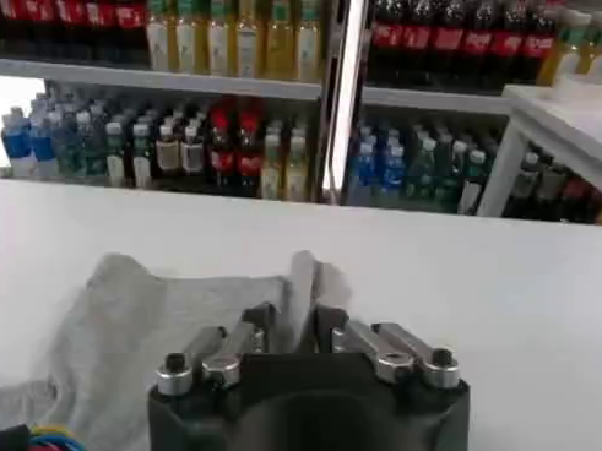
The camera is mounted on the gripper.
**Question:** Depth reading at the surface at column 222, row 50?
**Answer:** 95.6cm.

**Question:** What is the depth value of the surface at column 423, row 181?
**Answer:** 108.0cm.

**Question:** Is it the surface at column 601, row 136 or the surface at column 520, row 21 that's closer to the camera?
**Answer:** The surface at column 601, row 136.

